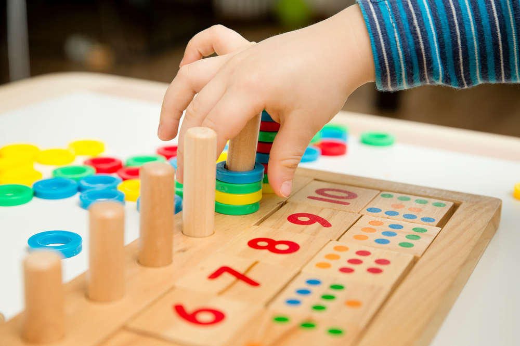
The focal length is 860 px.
distance camera the green plastic ring near (238, 187)
Reply in plain English. -> Looks like 46.2 cm.
which of the wooden peg near (199, 182) and the surface at (114, 212) does the camera see from farther away
Reply in plain English. -> The wooden peg near (199, 182) is the more distant one.
Depth of the red plastic ring near (104, 164) from the viewer? Reply in plain English. -> Somewhere near 55.6 cm.
What distance separates the pile of colored rings near (238, 190) from the camera? Reply in plain English. -> Around 46.3 cm.
Distance of the blue plastic ring near (57, 238) from the lens? Reply in plain English. -> About 44.7 cm.
